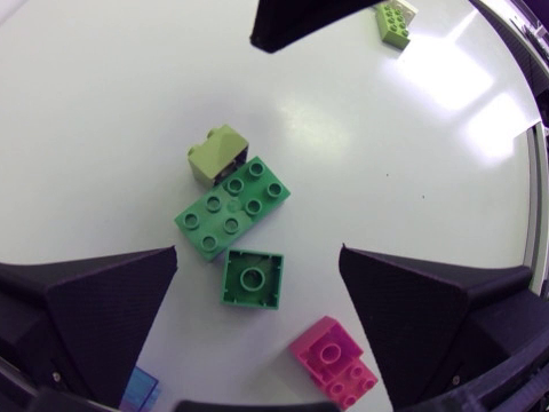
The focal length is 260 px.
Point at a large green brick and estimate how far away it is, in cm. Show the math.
Pixel: (238, 201)
Edge pixels: (190, 241), (273, 174)
Apparent size = sqrt((273 - 190)**2 + (241 - 174)**2) = 107 px
Actual size ~ 6.2 cm
Depth = focal length * actual size / apparent size = 260 * 6.2 / 107 = 15.1 cm
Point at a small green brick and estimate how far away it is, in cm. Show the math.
Pixel: (253, 268)
Edge pixels: (223, 276), (281, 282)
Apparent size = sqrt((281 - 223)**2 + (282 - 276)**2) = 58 px
Actual size ~ 3.2 cm
Depth = focal length * actual size / apparent size = 260 * 3.2 / 58 = 14.3 cm
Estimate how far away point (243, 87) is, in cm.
19.5
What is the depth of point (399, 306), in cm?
6.6
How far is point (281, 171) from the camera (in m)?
0.177
